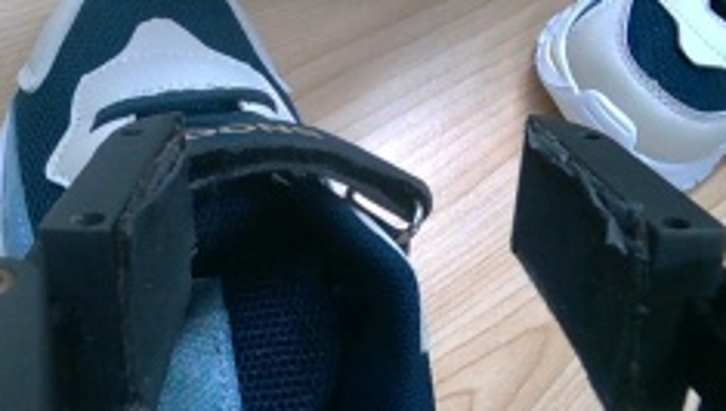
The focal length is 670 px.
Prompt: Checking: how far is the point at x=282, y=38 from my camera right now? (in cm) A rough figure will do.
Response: ~26 cm

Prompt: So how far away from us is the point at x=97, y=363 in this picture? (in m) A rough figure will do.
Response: ~0.08 m

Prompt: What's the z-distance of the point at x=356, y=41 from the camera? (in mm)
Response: ~272 mm

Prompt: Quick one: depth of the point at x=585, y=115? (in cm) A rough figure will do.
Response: ~27 cm

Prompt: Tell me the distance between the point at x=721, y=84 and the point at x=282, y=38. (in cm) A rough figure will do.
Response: ~17 cm

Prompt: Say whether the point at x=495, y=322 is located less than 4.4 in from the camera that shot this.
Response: no

